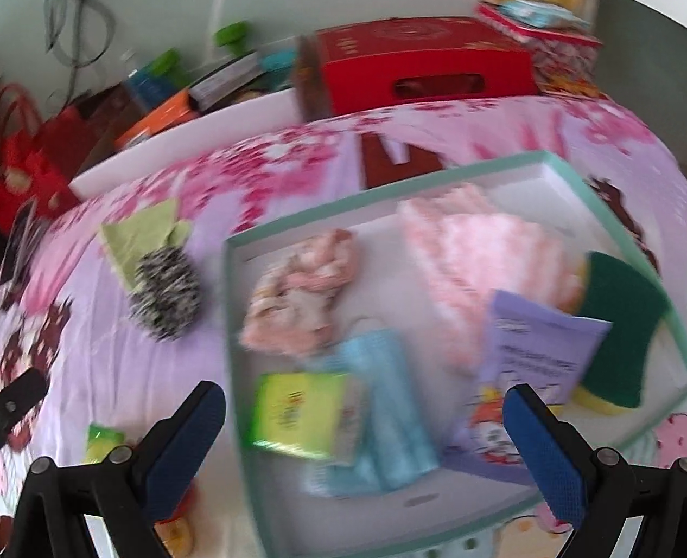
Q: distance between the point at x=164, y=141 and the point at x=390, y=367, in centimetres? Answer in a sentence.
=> The segment joining the point at x=164, y=141 and the point at x=390, y=367 has a length of 43 centimetres.
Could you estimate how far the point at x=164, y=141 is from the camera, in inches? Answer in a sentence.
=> In this image, the depth of the point at x=164, y=141 is roughly 16 inches.
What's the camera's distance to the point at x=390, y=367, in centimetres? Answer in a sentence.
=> The point at x=390, y=367 lies at roughly 18 centimetres from the camera.
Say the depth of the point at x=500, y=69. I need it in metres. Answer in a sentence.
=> The point at x=500, y=69 is at a depth of 0.40 metres.
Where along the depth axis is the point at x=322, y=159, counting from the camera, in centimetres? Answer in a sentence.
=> The distance between the lens and the point at x=322, y=159 is 33 centimetres.
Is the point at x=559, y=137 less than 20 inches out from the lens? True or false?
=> True.
